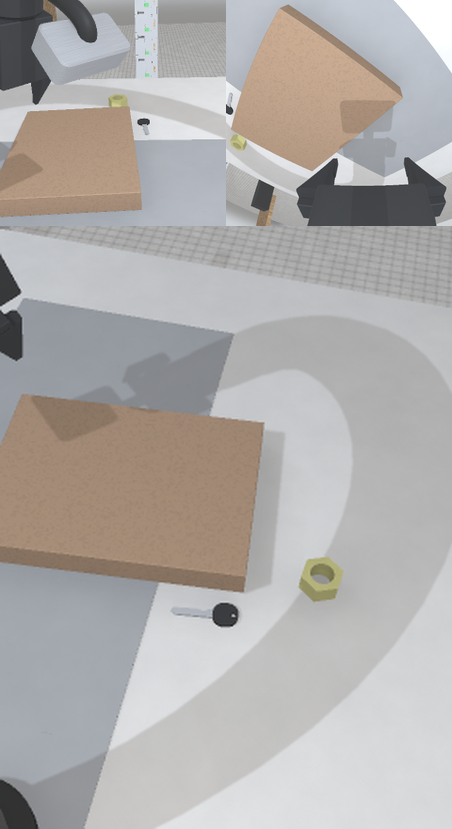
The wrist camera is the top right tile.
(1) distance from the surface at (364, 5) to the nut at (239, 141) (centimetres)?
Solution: 33.6 cm.
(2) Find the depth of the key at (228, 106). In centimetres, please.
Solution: 29.4 cm.
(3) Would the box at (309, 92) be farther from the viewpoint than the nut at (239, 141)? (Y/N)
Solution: N.
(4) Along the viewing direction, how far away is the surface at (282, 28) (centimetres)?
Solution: 17.5 cm.
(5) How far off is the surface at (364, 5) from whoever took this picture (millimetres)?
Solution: 173 mm.
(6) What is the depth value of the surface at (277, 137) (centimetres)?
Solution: 29.3 cm.
